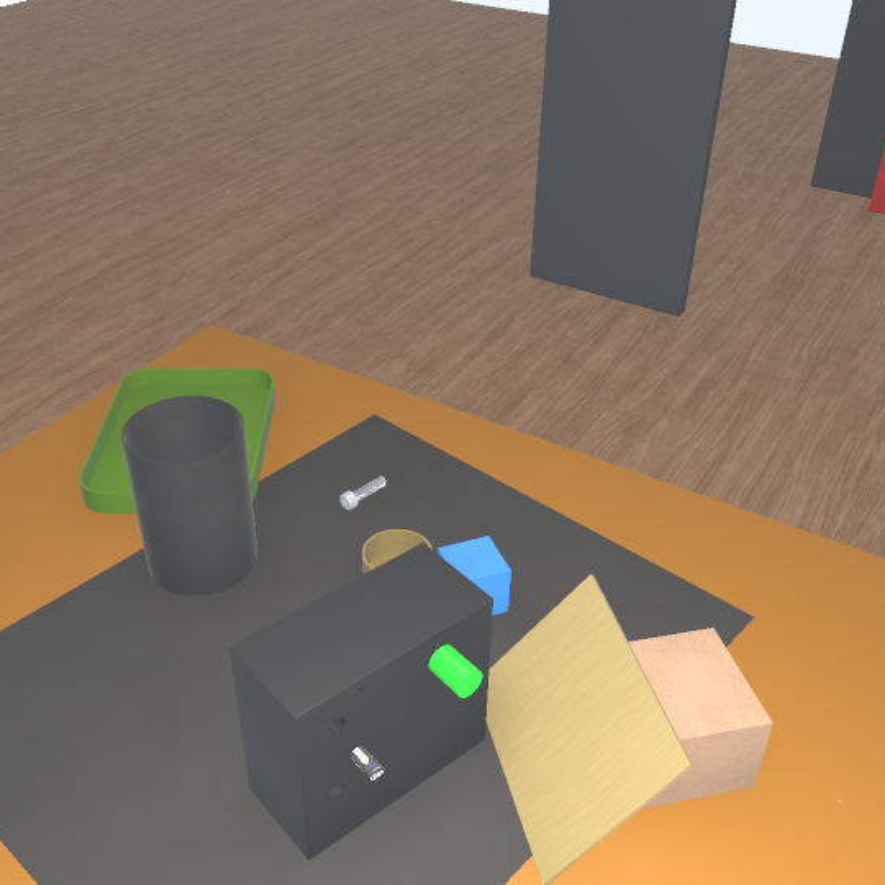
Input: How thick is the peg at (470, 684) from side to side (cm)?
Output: 2
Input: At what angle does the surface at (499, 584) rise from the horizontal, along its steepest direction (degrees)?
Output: 90
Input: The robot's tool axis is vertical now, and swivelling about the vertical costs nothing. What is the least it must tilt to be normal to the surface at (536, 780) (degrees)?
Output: 49
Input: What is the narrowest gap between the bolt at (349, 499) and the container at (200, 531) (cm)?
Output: 8
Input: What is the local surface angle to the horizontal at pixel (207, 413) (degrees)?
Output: 90
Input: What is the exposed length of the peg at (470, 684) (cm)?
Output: 3
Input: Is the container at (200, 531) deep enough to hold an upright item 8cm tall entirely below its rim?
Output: Yes.
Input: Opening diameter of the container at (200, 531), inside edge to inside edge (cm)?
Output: 9
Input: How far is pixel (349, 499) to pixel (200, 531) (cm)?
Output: 16
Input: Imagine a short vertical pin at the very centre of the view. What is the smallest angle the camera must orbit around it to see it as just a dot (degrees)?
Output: 55
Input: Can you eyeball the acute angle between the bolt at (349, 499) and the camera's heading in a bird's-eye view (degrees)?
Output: 44
